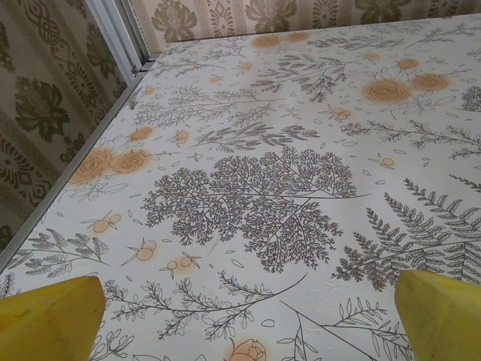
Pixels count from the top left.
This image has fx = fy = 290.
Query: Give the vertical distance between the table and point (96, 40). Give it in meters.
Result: Relative to the table, the height of point (96, 40) is 0.032 m.
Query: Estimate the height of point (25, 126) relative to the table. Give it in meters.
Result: Point (25, 126) is 0.016 m above the table.
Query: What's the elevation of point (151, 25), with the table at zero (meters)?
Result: Point (151, 25) is 0.022 m above the table.
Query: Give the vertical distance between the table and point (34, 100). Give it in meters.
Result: Measured up from the table, point (34, 100) is at 0.028 m.
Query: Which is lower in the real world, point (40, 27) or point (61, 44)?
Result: The one that's lower is point (61, 44).
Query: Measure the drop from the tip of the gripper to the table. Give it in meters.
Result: The tool tip's height over the table is 0.072 m.
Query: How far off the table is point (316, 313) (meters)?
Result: Relative to the table, the height of point (316, 313) is 0.000 m.
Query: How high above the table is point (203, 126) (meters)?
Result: Point (203, 126) is 0.000 m above the table.
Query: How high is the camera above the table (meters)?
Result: The lens's height over the table is 0.163 m.
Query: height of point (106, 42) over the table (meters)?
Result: Measured up from the table, point (106, 42) is at 0.022 m.
